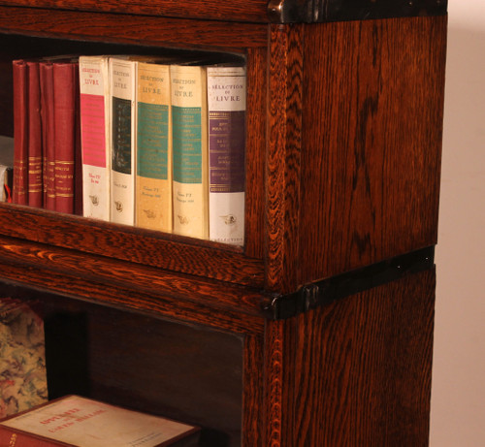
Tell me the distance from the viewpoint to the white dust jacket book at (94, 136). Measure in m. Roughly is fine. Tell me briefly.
Looks like 1.6 m.
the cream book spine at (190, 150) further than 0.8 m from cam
Yes
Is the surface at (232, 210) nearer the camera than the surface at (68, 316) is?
Yes
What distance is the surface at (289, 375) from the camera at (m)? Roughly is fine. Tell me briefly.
Roughly 1.4 m from the viewpoint.
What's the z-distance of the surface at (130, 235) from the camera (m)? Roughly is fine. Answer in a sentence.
I'd say 1.5 m.
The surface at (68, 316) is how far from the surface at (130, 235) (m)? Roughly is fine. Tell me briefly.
Approximately 0.3 m.
